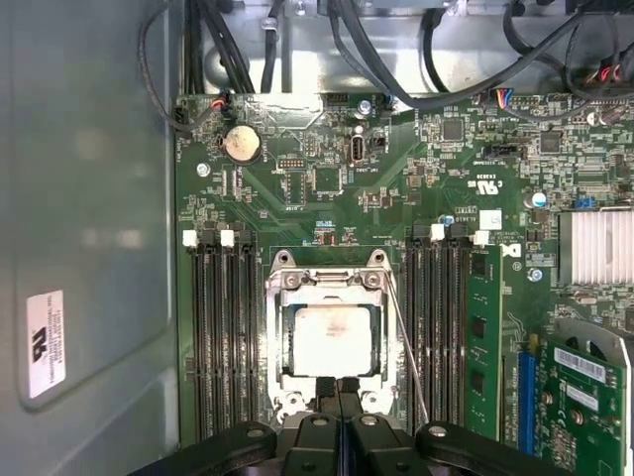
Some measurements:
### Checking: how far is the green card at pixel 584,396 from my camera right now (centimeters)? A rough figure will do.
18

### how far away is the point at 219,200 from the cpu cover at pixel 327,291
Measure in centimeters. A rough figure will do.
8

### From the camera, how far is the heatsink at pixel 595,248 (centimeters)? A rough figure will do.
22

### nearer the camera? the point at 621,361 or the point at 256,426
point at 256,426

